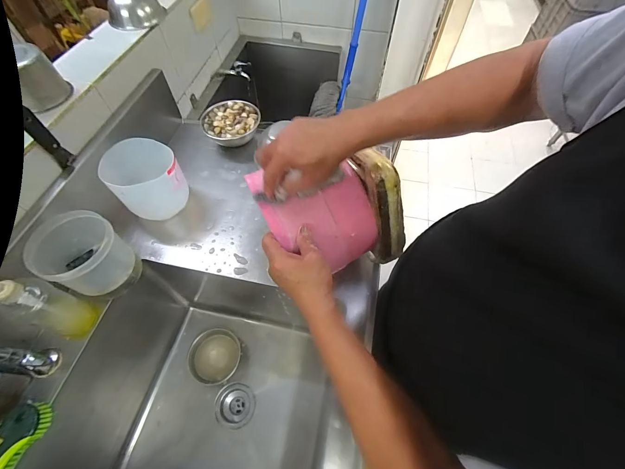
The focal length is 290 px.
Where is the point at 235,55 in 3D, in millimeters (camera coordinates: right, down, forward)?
(-343, -797, 1286)

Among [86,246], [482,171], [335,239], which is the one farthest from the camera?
[482,171]

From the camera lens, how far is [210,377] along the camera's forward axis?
83.9 centimetres

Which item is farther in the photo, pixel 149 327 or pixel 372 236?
pixel 149 327

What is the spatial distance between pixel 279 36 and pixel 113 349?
53.73 inches

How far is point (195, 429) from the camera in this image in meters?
0.837

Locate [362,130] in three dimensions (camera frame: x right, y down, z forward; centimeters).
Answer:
(6.6, -13.5, 37.8)

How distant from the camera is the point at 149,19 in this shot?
32.16 inches

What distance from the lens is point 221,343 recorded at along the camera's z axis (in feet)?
2.959

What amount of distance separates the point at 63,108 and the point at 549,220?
83.6cm

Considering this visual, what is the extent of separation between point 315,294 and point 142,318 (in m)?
0.740

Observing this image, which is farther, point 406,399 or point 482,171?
point 482,171

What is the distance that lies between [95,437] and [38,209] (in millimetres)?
580

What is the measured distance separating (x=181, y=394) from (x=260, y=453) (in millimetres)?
302

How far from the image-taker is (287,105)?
144.1 centimetres

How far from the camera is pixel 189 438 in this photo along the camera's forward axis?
0.820m

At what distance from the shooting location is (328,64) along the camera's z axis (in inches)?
51.72

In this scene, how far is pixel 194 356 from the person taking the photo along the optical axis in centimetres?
84.7

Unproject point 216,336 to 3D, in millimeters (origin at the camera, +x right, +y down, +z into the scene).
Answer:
(-300, 319, 907)

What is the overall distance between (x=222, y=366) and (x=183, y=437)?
8.25 inches

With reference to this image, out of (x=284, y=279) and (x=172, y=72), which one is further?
(x=172, y=72)

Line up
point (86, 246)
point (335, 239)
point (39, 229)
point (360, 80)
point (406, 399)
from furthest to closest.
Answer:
point (360, 80), point (86, 246), point (39, 229), point (335, 239), point (406, 399)

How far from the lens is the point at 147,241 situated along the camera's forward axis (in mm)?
714
